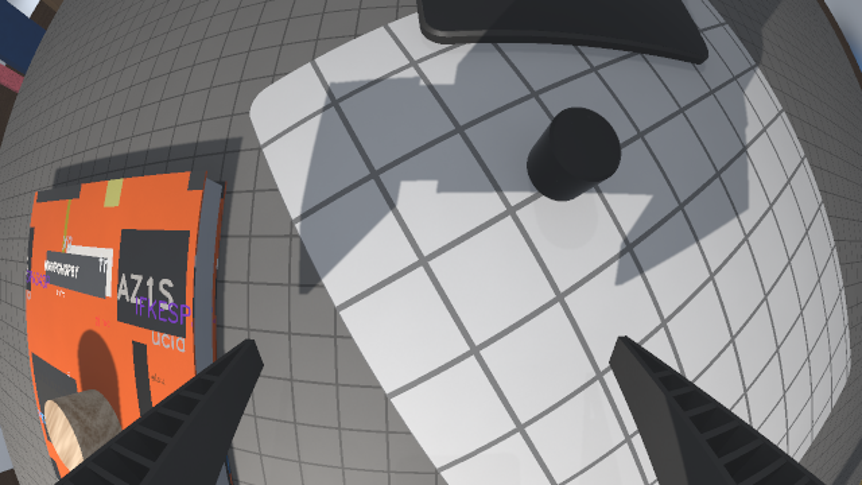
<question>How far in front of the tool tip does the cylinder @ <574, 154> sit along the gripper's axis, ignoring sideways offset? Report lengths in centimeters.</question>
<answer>It's 2.5cm.</answer>
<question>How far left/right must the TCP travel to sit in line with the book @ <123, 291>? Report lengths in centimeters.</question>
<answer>12.8cm to the left, more or less.</answer>
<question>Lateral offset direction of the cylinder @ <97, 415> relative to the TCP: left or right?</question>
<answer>Should be left.</answer>
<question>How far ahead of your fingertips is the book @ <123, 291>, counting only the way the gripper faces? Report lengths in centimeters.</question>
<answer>Roughly 1.2cm.</answer>
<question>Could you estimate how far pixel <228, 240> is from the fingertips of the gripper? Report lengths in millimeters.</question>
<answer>roughly 91mm</answer>
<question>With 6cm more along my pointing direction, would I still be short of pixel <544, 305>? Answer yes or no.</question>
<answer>No</answer>
